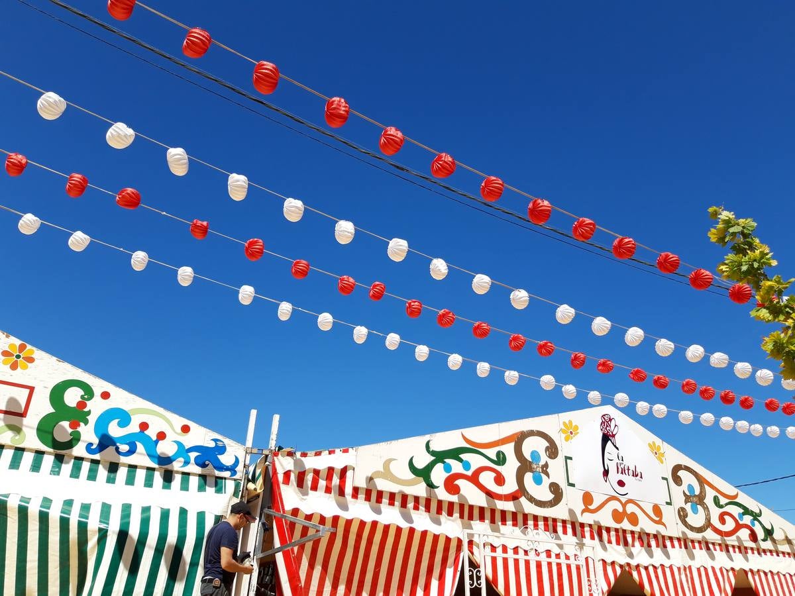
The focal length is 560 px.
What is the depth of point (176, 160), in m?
6.191
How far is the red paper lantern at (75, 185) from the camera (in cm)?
634.8
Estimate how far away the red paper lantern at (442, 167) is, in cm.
654.7
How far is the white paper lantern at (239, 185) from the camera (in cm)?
649.6
